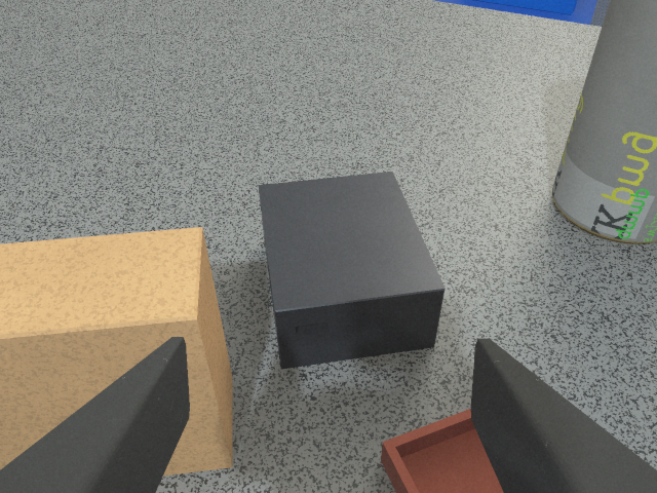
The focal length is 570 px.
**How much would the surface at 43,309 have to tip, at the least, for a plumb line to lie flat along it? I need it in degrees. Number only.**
90

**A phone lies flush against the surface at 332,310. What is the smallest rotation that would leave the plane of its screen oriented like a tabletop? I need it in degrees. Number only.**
90

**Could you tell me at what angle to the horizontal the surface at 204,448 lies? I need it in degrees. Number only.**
90

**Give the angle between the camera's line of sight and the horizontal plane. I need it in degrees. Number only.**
42

